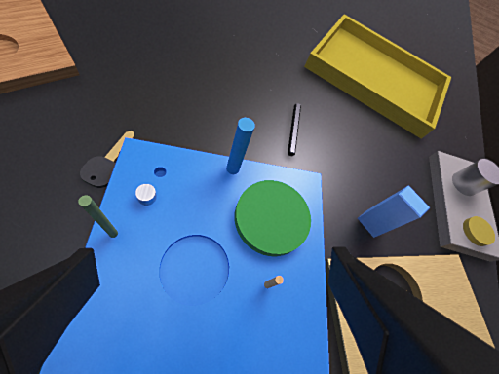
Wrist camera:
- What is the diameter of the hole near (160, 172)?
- about 8 millimeters
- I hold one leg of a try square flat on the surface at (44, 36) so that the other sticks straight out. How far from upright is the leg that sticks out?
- about 0 degrees
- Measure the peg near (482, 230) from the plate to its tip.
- about 6 millimeters
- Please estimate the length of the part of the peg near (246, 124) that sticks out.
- about 52 millimeters
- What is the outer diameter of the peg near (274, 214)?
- about 53 millimeters
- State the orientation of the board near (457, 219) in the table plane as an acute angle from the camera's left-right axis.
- about 78 degrees
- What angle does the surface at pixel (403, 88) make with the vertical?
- about 90 degrees
